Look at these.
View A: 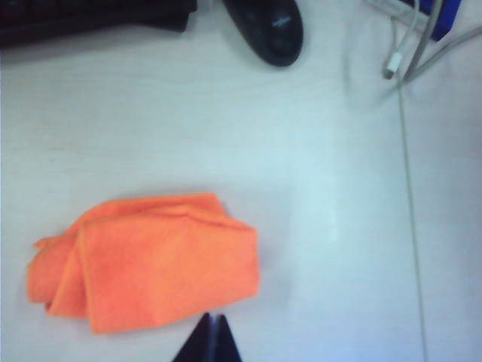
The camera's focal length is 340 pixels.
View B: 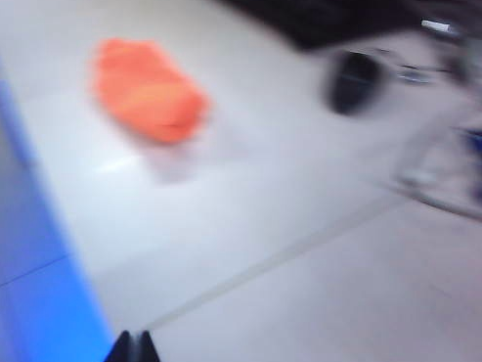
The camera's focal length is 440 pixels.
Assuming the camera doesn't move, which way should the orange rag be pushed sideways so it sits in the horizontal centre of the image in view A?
right
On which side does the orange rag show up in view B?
left
